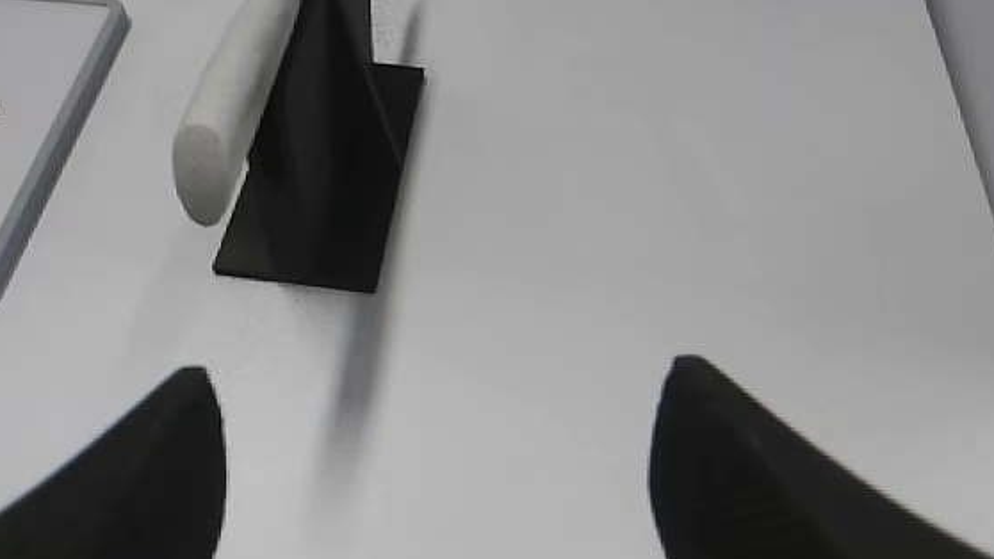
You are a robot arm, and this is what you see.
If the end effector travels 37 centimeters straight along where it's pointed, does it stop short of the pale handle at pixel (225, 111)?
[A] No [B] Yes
[A]
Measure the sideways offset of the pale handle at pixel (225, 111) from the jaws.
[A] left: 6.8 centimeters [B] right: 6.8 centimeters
[A]
